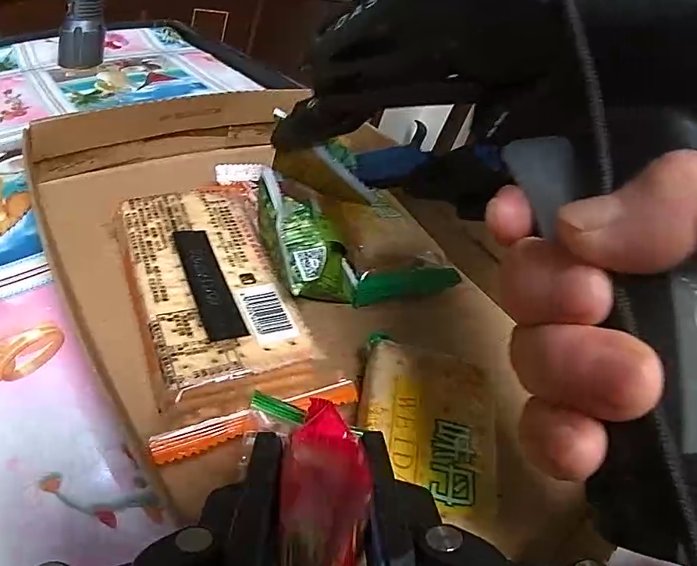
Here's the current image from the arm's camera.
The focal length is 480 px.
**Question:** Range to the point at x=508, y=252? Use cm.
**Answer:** 10.9 centimeters

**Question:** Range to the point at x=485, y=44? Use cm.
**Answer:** 11.0 centimeters

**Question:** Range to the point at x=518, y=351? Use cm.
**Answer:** 10.2 centimeters

